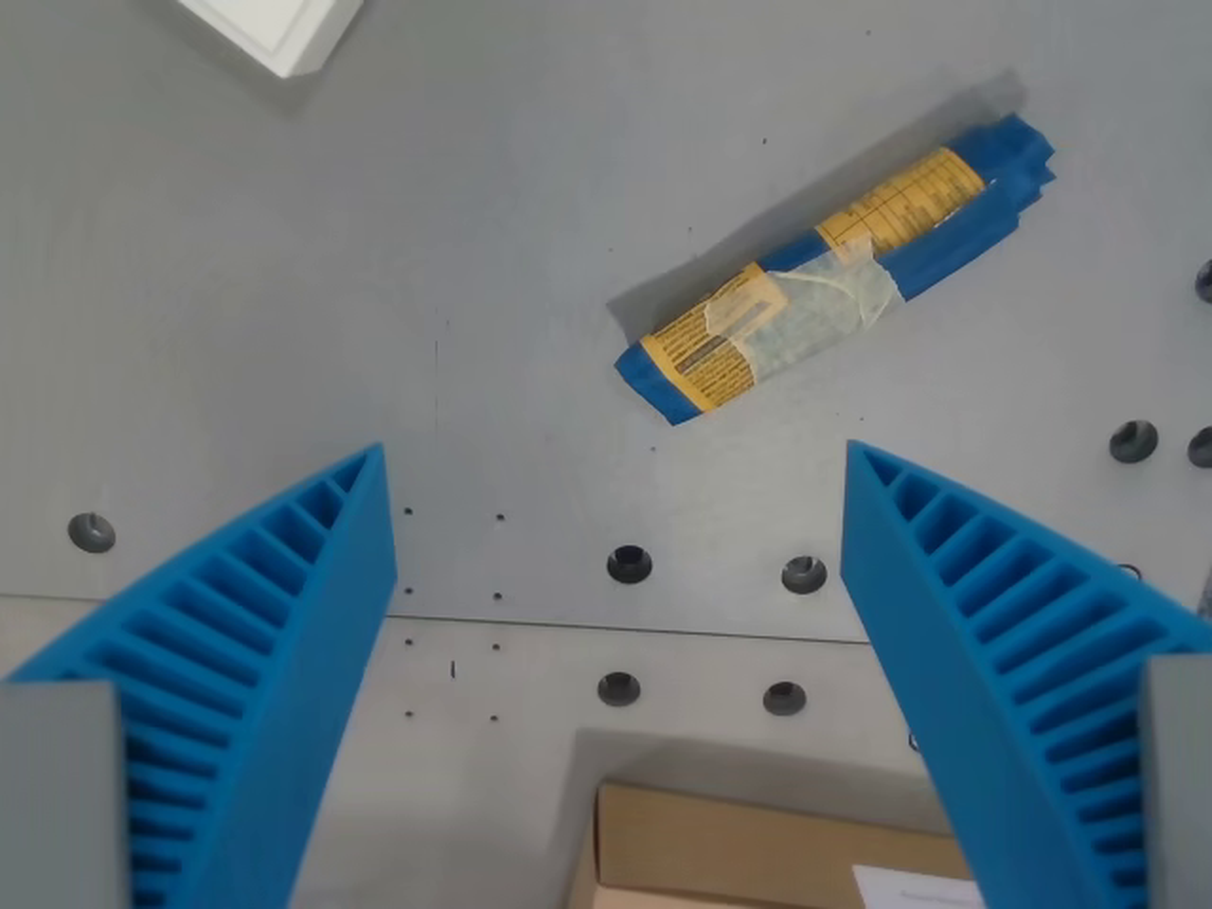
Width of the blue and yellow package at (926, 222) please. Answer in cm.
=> 3.7 cm
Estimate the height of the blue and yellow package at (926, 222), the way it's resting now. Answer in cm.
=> 3.2 cm
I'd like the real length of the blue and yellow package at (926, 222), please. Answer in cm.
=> 15.3 cm
